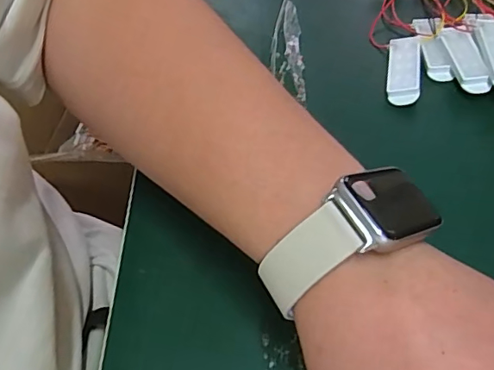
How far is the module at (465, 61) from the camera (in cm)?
32.8
